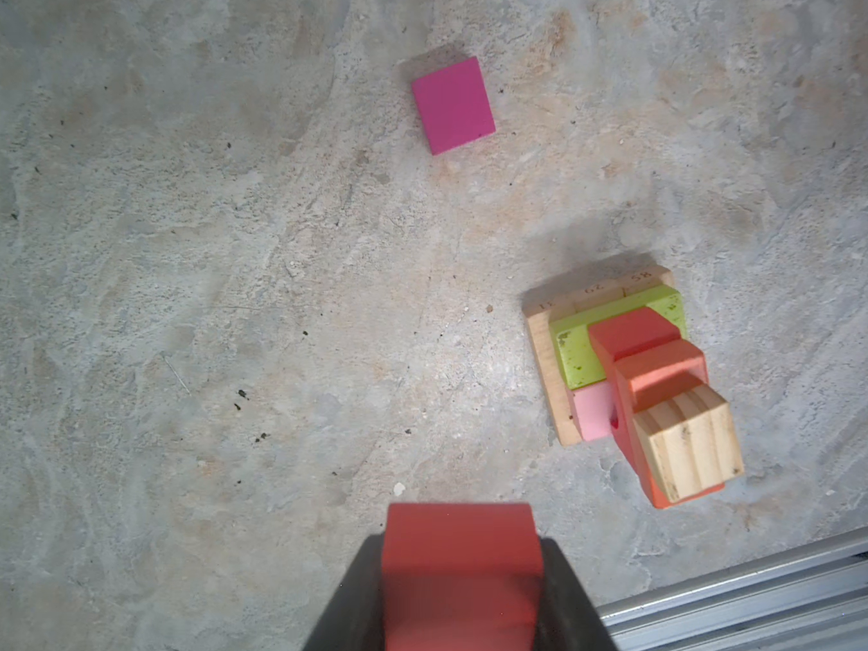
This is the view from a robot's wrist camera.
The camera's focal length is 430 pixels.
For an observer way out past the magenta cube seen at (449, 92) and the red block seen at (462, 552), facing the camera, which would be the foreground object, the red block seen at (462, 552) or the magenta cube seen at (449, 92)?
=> the magenta cube
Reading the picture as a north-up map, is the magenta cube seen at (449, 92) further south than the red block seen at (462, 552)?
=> no
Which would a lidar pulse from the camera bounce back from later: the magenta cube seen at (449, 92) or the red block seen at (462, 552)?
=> the magenta cube
